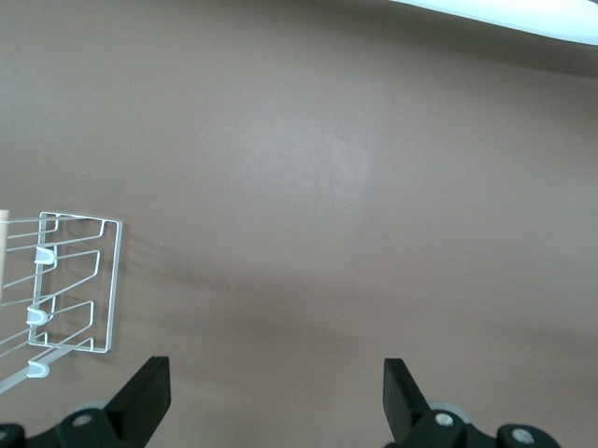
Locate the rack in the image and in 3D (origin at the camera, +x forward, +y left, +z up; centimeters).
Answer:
(76, 286), at (57.5, 36.2, -9.3)

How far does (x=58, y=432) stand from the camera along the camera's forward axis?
0.10 m

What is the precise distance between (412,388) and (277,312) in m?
0.51

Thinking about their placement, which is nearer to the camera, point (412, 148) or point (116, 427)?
point (116, 427)

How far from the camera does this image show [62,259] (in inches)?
24.07

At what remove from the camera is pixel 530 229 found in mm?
612

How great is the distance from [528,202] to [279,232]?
424 millimetres

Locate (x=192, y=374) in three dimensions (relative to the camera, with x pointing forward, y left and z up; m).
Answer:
(0.626, 0.189, -0.255)

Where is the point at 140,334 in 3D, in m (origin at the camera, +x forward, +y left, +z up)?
(0.622, 0.279, -0.184)

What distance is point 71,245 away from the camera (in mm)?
609

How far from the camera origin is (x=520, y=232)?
0.61m

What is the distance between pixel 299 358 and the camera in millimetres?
625

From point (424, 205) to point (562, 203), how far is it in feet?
0.77

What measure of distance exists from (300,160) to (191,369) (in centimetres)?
40.6

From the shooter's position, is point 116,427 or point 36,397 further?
point 36,397

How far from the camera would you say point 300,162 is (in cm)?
60.4

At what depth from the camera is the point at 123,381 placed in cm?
62.5
